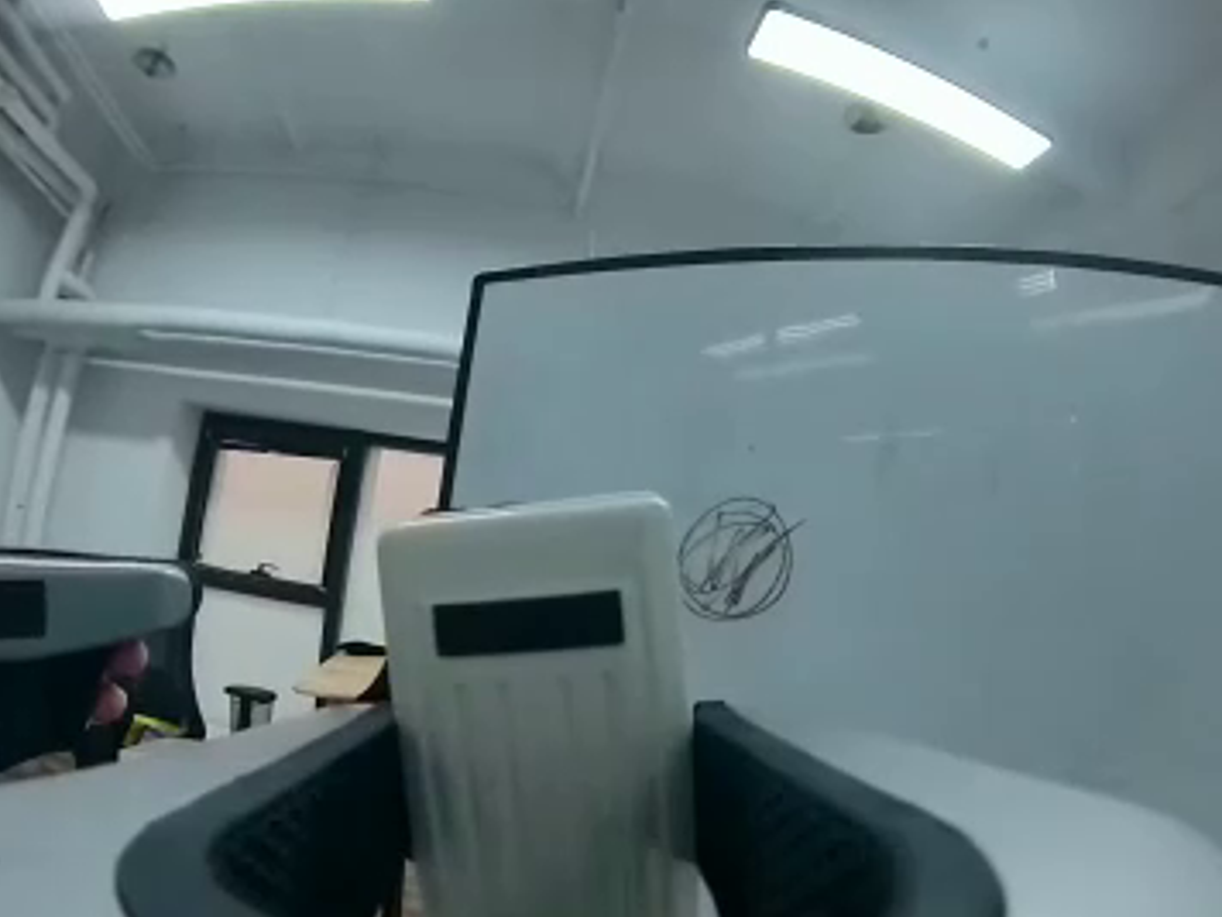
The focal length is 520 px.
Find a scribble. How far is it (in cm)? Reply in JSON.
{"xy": [736, 558], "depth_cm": 56.9}
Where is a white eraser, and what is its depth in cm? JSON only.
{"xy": [526, 722], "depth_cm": 8.2}
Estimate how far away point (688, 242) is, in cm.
258.4
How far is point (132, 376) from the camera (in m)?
2.346
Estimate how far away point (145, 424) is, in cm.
233.5
